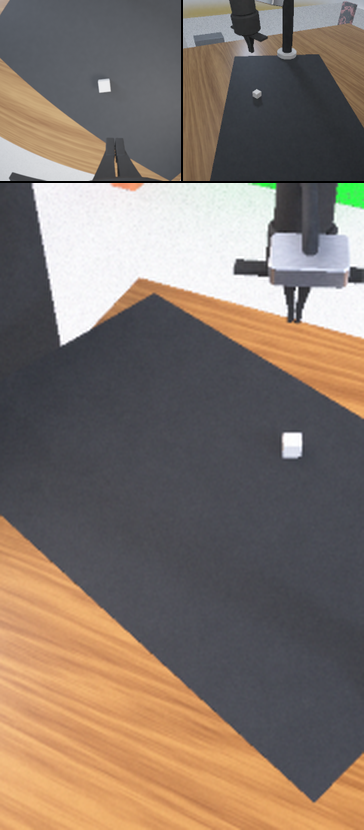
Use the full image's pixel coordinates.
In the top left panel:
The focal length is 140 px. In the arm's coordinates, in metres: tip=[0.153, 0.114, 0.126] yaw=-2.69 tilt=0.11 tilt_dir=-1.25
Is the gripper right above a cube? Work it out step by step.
Cube: pixel (104, 85)
Going straight down, the gripper lands at: (108, 92)
Gap right in the picture ≈ -0.009 m
Gap up in the picture ≈ 0.016 m
Picture right, in the arm's axes = (cos(yaw), sin(yaw)) = (cos(-2.69), sin(-2.69)) = (-0.900, -0.436)
Picture up, in the arm's axes = (-sin(yaw), cos(yaw)) = (0.436, -0.900)
Move = gap right × picture right + gap up × picture up = -0.009 × (-0.900, -0.436) + 0.016 × (0.436, -0.900) = (0.015, -0.010) m
New position = tip + move = (0.153, 0.114) + (0.015, -0.010) = (0.168, 0.104) m
Length of the move = √(0.015² + (-0.010)²) = 0.018 m
Lined up (within 0.02 m)? 0.018 < 0.02, so yes
